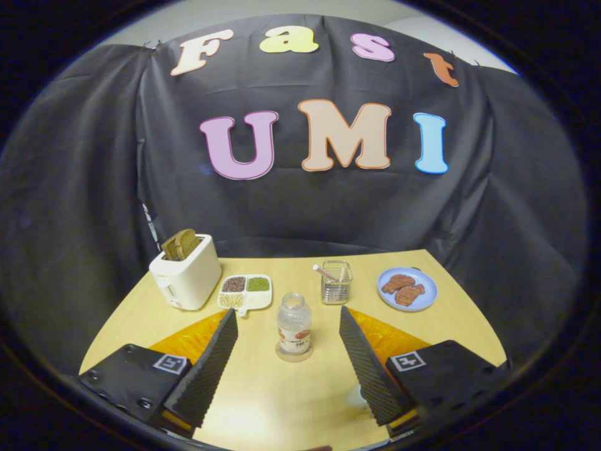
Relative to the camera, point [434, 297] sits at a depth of 46.1 centimeters.
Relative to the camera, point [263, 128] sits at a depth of 65.8 centimeters.
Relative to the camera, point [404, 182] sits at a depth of 74.7 centimeters.
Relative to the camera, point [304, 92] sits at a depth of 60.0 centimeters.
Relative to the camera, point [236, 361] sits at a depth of 32.3 centimeters.
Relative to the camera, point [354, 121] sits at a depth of 65.0 centimeters.
